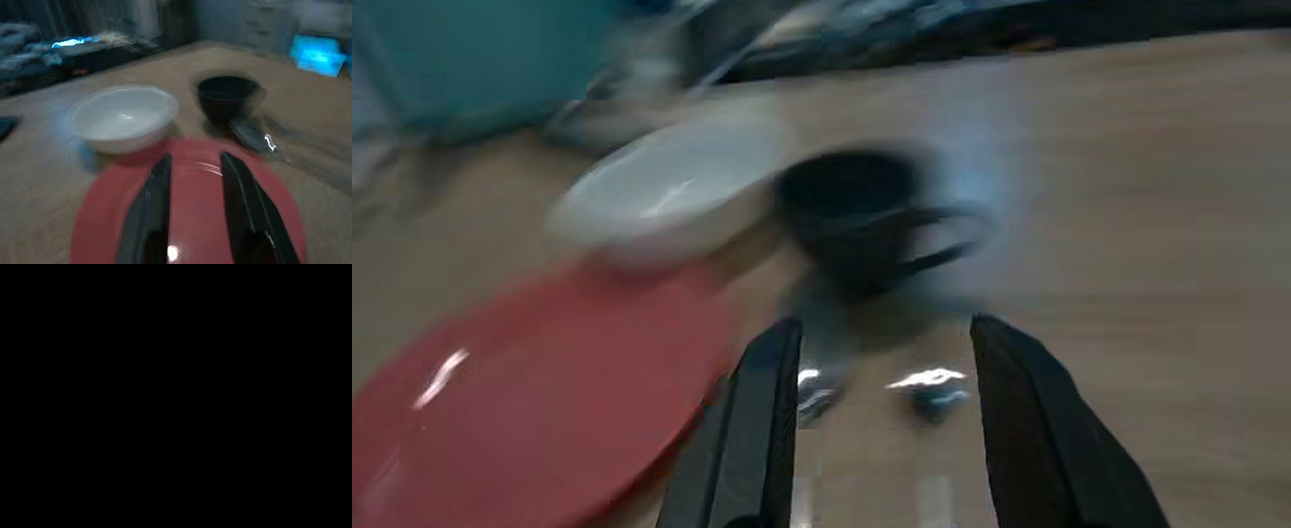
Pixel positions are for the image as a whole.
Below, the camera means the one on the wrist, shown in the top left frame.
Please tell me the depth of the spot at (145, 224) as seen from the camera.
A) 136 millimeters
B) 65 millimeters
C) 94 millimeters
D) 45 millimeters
B) 65 millimeters
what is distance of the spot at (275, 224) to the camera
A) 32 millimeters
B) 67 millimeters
B) 67 millimeters
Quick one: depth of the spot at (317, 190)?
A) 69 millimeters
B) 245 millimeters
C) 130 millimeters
B) 245 millimeters
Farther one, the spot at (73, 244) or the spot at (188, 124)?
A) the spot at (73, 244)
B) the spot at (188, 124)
B) the spot at (188, 124)
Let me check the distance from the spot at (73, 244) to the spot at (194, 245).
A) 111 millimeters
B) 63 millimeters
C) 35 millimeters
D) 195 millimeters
A) 111 millimeters
